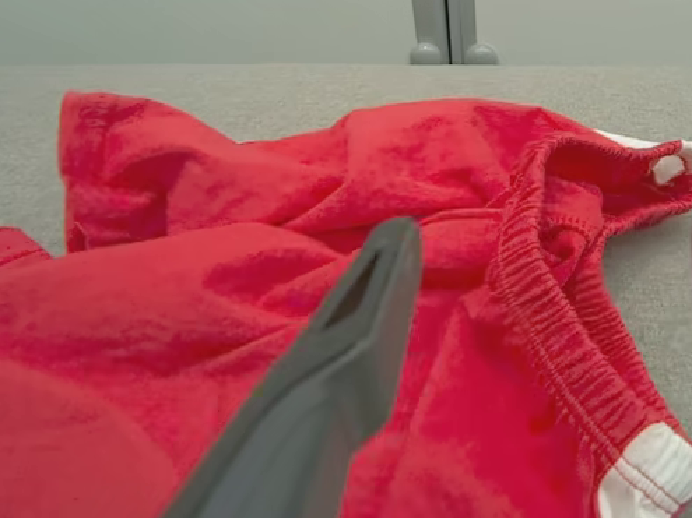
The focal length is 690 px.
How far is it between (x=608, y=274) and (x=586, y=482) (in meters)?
0.111

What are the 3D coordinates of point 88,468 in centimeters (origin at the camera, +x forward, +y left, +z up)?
(23.3, 7.2, -6.1)

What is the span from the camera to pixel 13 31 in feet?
3.127

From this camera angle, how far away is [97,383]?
0.266 meters

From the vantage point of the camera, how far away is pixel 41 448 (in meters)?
0.240

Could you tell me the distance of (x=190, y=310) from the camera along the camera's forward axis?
260 mm

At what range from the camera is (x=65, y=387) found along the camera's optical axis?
25.1cm

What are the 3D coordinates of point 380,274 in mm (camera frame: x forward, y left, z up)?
(98, -5, -2)

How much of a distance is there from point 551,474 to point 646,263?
0.380ft

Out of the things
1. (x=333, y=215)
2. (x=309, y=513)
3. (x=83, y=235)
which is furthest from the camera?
(x=83, y=235)

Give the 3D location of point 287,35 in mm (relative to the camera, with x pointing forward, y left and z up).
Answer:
(863, 71, 273)

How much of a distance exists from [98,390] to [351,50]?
0.668 meters

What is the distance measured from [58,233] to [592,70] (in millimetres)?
328

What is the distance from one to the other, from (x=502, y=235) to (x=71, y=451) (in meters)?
0.145

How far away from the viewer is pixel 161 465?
0.228 m

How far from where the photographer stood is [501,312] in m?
0.218

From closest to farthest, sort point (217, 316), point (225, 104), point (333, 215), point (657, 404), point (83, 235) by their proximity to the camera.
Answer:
point (657, 404) → point (217, 316) → point (333, 215) → point (83, 235) → point (225, 104)

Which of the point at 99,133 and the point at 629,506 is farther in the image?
the point at 99,133

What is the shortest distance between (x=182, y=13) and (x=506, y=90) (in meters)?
0.572

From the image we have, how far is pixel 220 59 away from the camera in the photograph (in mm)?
906

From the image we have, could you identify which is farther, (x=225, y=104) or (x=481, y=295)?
(x=225, y=104)

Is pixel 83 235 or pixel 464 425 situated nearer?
pixel 464 425

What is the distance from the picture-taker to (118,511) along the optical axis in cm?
22.3
